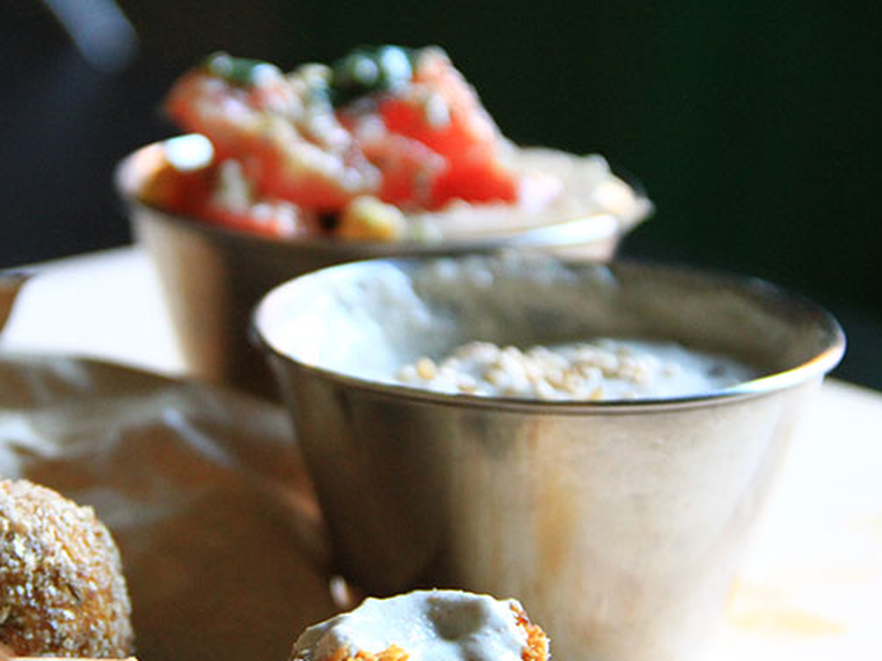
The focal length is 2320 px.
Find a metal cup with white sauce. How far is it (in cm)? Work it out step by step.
Position in the image: (547, 465)
Edges: (279, 381), (763, 491)
Apparent span = sqrt((763 - 279)**2 + (491 - 381)**2) = 496 px
Actual span ~ 5.6 cm
Depth = focal length * actual span / apparent span = 2320 * 5.6 / 496 = 26.2 cm
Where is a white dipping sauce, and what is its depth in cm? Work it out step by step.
Position in the image: (579, 370)
Edges: (397, 374), (754, 374)
Apparent span = 754 - 397 = 357 px
Actual span ~ 4.2 cm
Depth = focal length * actual span / apparent span = 2320 * 4.2 / 357 = 27.3 cm
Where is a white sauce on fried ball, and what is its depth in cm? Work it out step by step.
Position in the image: (433, 639)
Edges: (305, 630), (523, 647)
Apparent span = sqrt((523 - 305)**2 + (647 - 630)**2) = 219 px
Actual span ~ 2.2 cm
Depth = focal length * actual span / apparent span = 2320 * 2.2 / 219 = 23.3 cm
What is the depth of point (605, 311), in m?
0.298
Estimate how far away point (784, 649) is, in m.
0.274
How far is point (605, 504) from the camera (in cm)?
25.4
